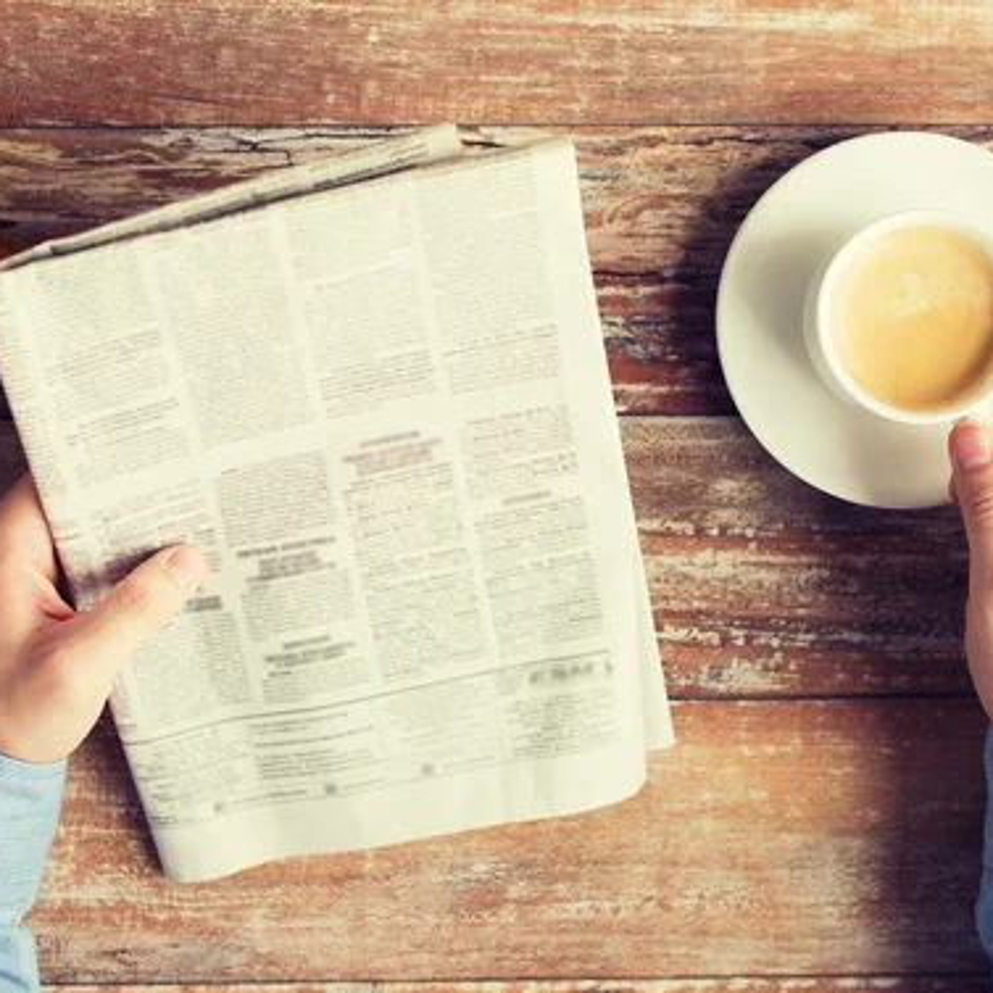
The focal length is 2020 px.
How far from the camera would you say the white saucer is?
Somewhere near 80.7 cm.
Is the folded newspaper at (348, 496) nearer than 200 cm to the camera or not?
Yes.
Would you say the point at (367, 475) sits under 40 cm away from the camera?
No.
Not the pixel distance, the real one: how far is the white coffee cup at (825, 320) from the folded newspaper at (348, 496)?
Roughly 20.1 cm in a straight line.
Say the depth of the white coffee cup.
The white coffee cup sits about 78.3 cm away.
